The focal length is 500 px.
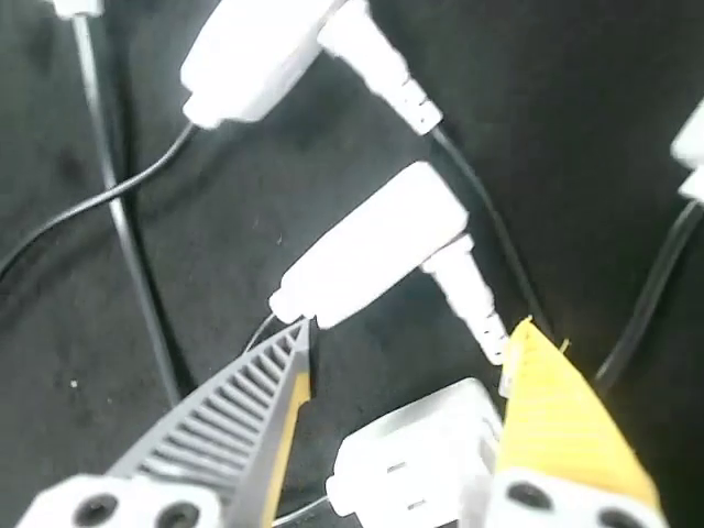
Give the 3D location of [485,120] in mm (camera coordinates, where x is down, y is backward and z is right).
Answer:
(-40, -146, 42)

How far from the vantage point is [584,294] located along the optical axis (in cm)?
14.5

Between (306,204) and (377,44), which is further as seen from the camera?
(306,204)

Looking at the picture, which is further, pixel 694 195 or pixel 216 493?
pixel 694 195

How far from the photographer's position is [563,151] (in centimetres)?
14.4

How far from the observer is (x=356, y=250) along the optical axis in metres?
0.13

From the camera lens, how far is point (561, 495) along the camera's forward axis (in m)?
0.07

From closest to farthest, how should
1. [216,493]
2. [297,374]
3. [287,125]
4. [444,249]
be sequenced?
[216,493]
[297,374]
[444,249]
[287,125]

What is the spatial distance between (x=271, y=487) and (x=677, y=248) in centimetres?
12.6

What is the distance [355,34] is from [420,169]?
39 millimetres

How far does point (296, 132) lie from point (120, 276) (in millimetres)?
76

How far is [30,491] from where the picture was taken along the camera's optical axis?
0.18 metres

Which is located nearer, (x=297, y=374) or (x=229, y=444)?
(x=229, y=444)

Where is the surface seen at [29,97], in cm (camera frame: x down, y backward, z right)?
(-5.4, -16.9, -10.5)

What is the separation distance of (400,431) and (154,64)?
135 millimetres

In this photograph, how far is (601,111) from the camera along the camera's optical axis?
0.465 ft

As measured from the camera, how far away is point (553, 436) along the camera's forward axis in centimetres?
8.9

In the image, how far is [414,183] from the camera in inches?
4.89

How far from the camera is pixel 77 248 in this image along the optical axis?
6.67 inches

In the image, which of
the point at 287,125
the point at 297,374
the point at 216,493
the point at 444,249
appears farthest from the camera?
the point at 287,125

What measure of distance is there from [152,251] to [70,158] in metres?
0.04

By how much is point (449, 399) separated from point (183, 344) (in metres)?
0.09

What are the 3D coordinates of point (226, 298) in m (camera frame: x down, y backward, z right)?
(0.013, -0.162, -0.037)
